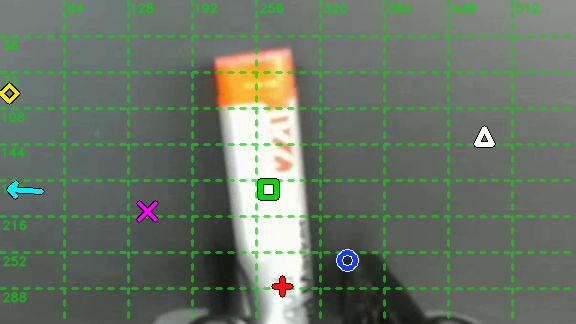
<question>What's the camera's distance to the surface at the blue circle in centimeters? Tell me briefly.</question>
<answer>Around 17.1 cm.</answer>
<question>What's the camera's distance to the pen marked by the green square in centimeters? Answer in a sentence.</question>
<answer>Its depth is about 15.2 cm.</answer>
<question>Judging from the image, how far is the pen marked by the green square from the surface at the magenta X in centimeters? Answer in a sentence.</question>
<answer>They're about 3.1 cm apart.</answer>
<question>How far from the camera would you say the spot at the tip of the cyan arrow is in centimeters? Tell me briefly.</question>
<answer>Approximately 15.6 cm.</answer>
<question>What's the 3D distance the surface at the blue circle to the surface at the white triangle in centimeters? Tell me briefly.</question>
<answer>About 4.2 cm apart.</answer>
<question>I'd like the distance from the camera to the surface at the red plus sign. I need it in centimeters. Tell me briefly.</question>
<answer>Depth: 15.6 cm.</answer>
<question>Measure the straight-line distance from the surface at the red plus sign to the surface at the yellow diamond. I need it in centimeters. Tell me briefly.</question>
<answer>About 7.5 cm.</answer>
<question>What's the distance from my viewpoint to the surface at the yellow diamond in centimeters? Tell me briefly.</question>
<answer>15.2 cm or so.</answer>
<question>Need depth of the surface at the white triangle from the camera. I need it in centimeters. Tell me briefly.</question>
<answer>Looks like 17.4 cm.</answer>
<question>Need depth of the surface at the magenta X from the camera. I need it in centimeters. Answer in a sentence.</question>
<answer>The surface at the magenta X sits about 16.2 cm away.</answer>
